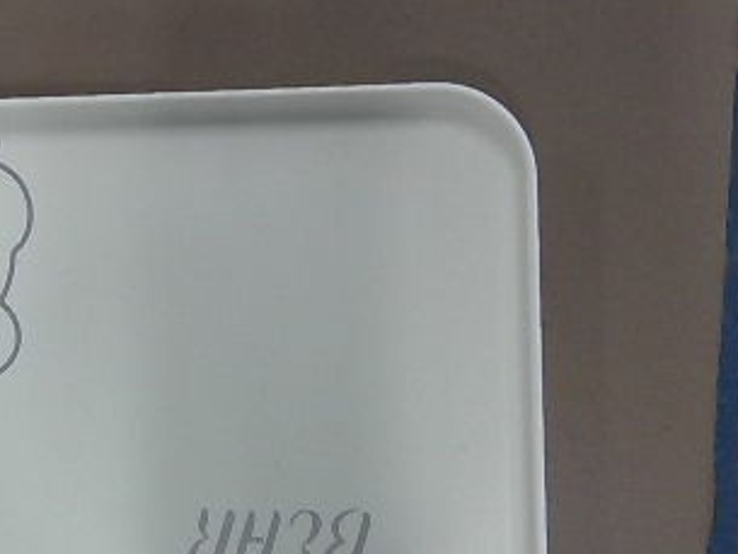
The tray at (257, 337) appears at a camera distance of 0.406 meters.
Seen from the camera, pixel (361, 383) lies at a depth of 0.404 meters.
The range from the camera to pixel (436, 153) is 0.399 meters.
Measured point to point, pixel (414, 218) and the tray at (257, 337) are 0.071 meters apart.
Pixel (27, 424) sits 0.411 meters from the camera.
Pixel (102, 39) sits 0.406 meters from the camera.
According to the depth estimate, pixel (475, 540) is 0.404 meters from the camera.
